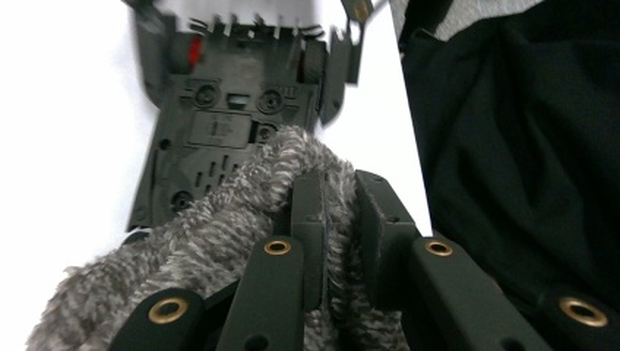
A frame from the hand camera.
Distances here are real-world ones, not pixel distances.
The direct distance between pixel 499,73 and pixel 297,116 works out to 246 millimeters.
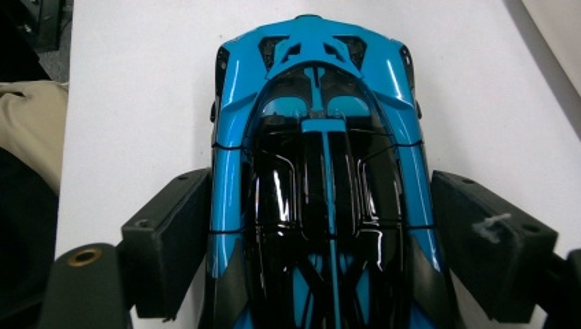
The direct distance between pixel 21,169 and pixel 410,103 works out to 238 millimeters.
